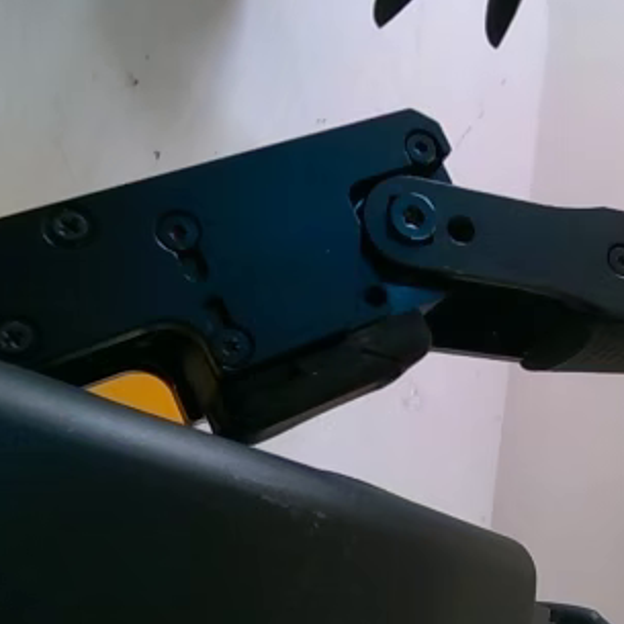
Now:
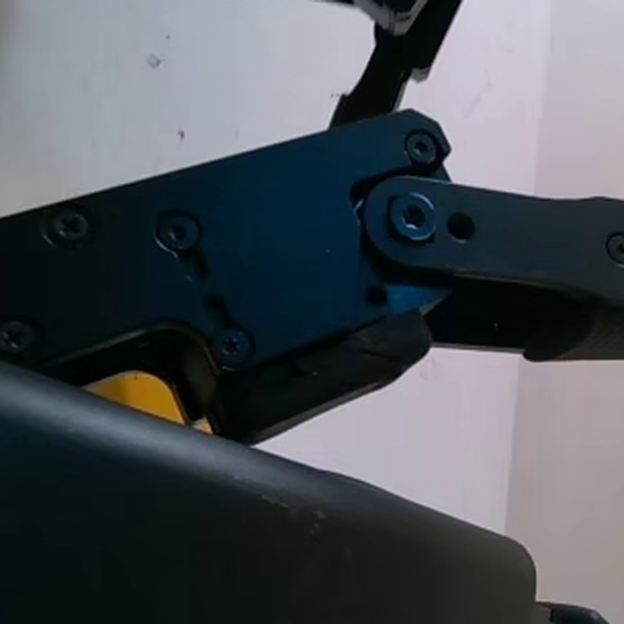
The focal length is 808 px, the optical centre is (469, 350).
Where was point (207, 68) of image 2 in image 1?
[186, 89]
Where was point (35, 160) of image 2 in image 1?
out of view
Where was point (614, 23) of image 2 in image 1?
[614, 56]
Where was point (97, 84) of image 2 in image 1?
[68, 103]
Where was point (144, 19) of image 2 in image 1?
[121, 39]
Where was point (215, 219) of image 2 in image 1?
on the gripper
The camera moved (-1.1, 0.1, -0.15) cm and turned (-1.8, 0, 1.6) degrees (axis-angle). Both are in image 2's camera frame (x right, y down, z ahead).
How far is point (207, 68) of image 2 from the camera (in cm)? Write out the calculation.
In image 1: (186, 89)
Lens distortion: small
Corrected for the turn = (186, 89) rotated by (1.8, 0, -1.6) degrees = (175, 69)
Parallax in x = 175 - 207 = -32 px
Pixels from centre = 175 - 469 = -294 px
Depth = (focal length * move right - pixels from centre * move ahead) / parallax = (808 * (-1.1) - (-294) * (-0.15)) / (-32) = (-888.8 - 44.1) / (-32) = -932.9 / (-32) = 29.2 cm
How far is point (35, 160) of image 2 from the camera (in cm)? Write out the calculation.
In image 1: out of view, so can't triangulate
Depth by eye ≈ 21.4 cm
